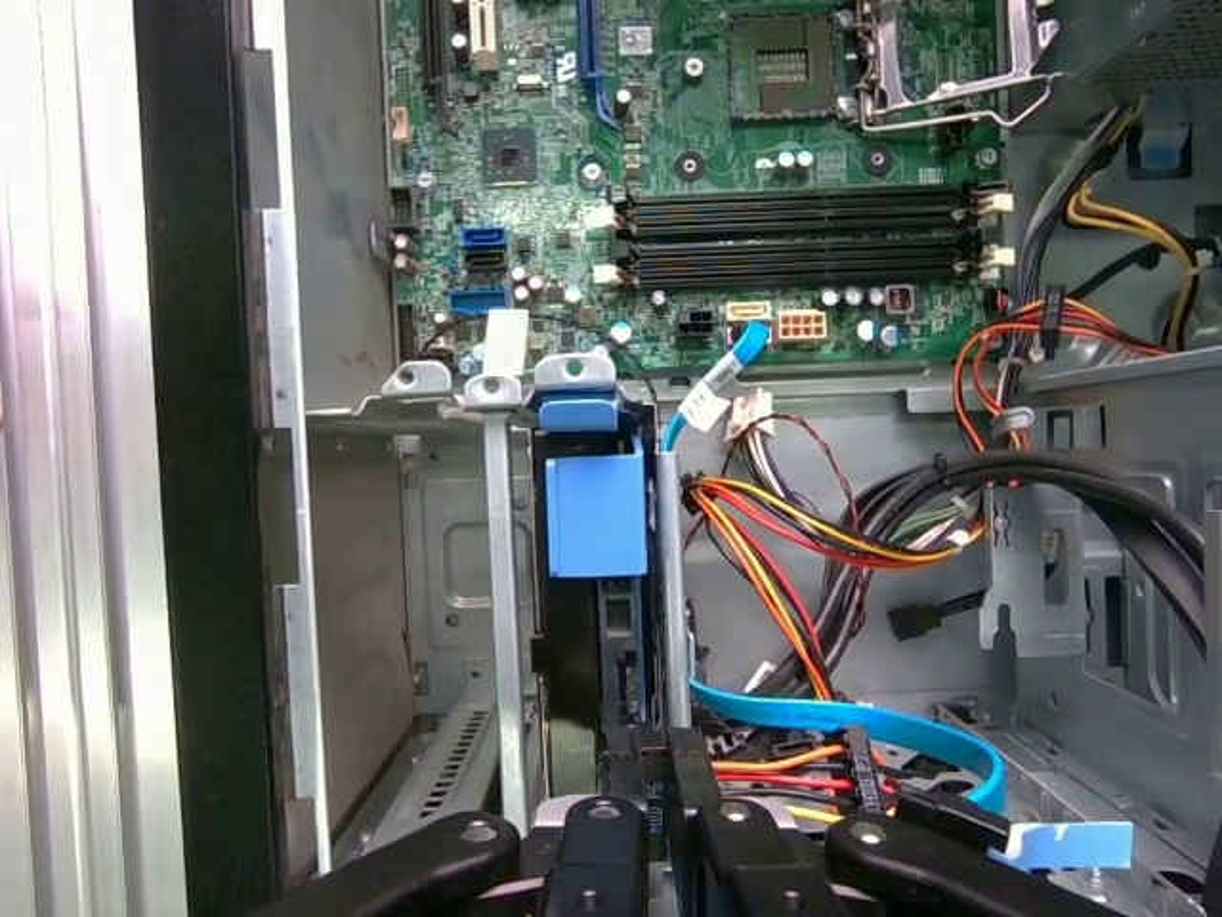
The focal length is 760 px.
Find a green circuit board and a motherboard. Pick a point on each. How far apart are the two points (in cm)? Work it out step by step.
Green circuit board: at (455, 180), depth: about 30.3 cm
Motherboard: at (655, 176), depth: about 30.4 cm
Difference in the image plane: about 8.1 cm
Depth difference = 30.4 - 30.3 = 0.1 cm
Straight-line distance = sqrt(difference in the image plane^2 + depth difference^2) = sqrt(8.1^2 + 0.1^2) = 8.1 cm
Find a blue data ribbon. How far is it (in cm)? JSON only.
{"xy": [940, 740], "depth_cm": 17.9}
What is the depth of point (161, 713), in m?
0.33
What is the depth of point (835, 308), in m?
0.30
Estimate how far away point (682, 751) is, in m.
0.14
